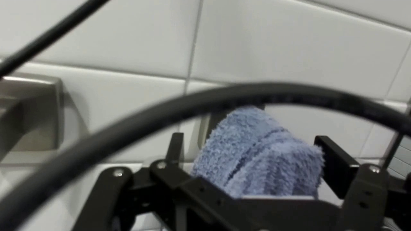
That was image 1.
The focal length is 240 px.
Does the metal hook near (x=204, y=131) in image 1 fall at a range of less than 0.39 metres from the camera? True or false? true
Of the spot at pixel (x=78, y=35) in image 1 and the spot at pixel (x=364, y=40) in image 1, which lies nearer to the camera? the spot at pixel (x=78, y=35) in image 1
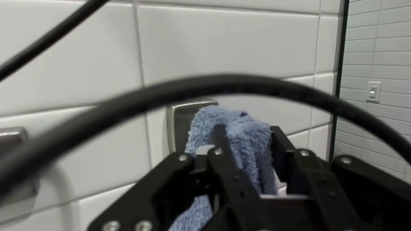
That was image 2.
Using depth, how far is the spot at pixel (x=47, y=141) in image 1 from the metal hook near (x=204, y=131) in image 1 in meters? 0.12 metres
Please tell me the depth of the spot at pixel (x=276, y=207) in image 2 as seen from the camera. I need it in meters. 0.09 metres
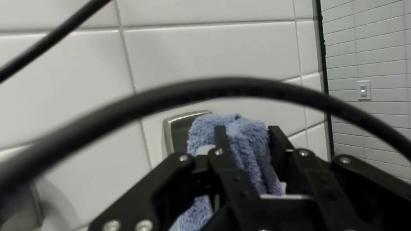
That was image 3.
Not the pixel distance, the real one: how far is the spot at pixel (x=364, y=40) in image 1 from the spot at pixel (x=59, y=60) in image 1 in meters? 0.26 metres
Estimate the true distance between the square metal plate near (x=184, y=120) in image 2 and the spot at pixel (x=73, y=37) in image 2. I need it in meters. 0.10 metres
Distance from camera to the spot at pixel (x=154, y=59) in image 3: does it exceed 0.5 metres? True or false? false
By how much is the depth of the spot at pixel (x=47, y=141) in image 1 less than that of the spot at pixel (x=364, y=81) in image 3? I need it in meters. 1.17 metres
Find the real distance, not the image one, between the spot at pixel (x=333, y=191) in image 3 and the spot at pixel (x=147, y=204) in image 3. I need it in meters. 0.07 metres
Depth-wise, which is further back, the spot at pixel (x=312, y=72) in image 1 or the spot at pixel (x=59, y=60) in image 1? the spot at pixel (x=312, y=72) in image 1
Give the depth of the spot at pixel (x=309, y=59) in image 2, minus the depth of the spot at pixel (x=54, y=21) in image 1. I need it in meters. 0.14 metres
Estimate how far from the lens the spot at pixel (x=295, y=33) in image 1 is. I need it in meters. 0.20 metres
